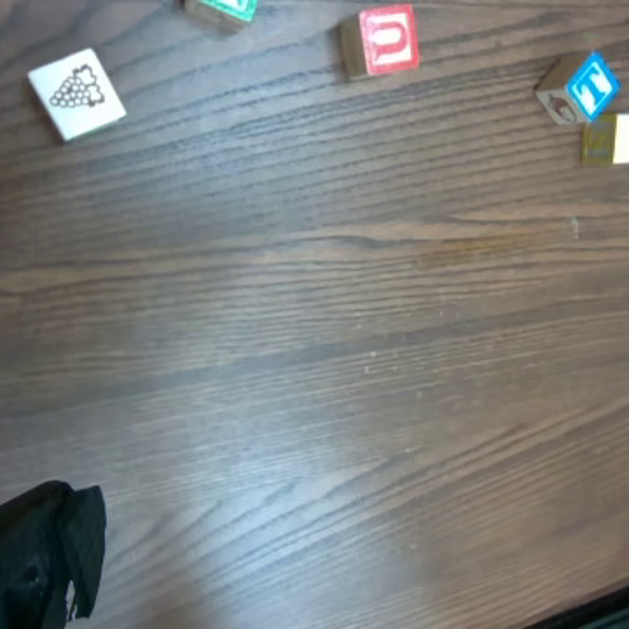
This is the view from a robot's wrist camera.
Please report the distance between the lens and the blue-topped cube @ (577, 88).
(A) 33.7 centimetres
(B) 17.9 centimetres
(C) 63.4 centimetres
(A) 33.7 centimetres

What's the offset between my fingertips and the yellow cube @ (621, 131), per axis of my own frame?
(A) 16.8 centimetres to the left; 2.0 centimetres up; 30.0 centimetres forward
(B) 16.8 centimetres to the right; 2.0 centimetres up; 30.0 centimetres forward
(B) 16.8 centimetres to the right; 2.0 centimetres up; 30.0 centimetres forward

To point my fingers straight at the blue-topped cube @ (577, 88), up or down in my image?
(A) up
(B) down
(A) up

